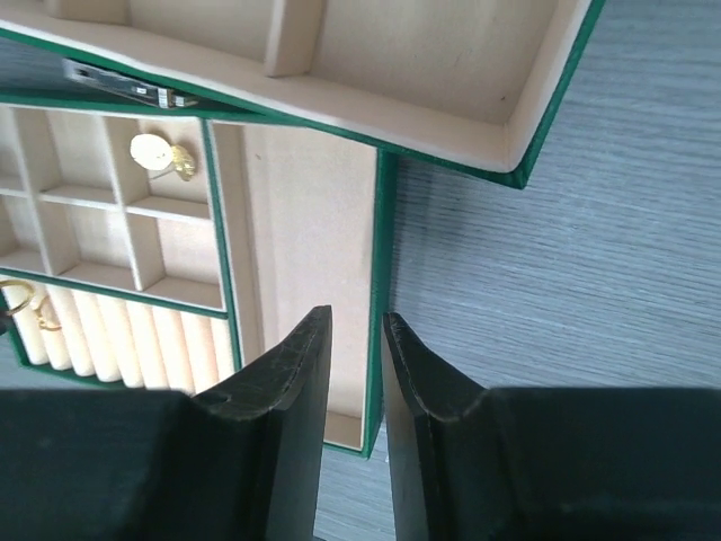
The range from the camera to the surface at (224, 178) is 6.6 in.
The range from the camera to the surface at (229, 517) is 2.0 in.
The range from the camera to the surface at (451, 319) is 7.5 in.
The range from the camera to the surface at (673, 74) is 5.2 in.
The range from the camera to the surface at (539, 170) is 6.1 in.
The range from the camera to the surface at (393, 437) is 3.7 in.
